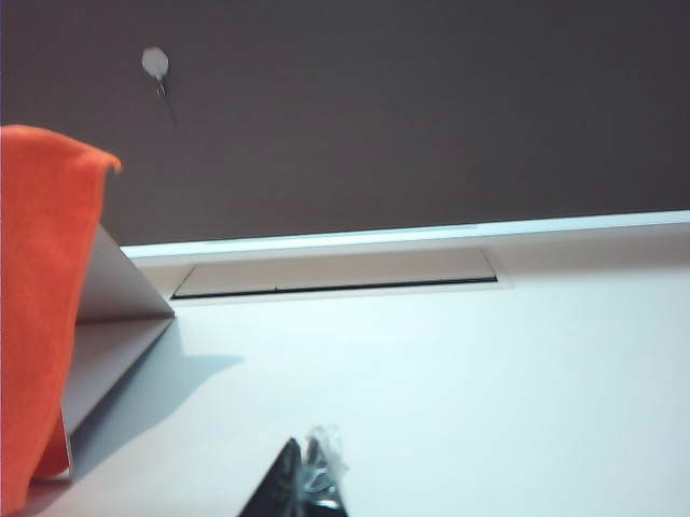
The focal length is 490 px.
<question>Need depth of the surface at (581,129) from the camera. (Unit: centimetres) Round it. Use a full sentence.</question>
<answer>The surface at (581,129) sits 59 centimetres from the camera.</answer>
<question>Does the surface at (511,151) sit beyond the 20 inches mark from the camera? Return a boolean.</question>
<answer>true</answer>
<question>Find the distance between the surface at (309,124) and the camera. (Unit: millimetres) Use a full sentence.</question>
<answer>The depth of the surface at (309,124) is 595 millimetres.</answer>
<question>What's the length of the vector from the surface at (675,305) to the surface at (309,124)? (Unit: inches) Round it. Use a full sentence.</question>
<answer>The Euclidean distance from the surface at (675,305) to the surface at (309,124) measures 17 inches.</answer>
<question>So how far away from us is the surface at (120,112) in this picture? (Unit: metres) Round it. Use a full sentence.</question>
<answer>From the viewpoint of this photo, the surface at (120,112) is 0.60 metres away.</answer>
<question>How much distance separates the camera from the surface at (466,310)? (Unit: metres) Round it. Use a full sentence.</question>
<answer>From where the picture was taken, the surface at (466,310) is about 0.49 metres away.</answer>
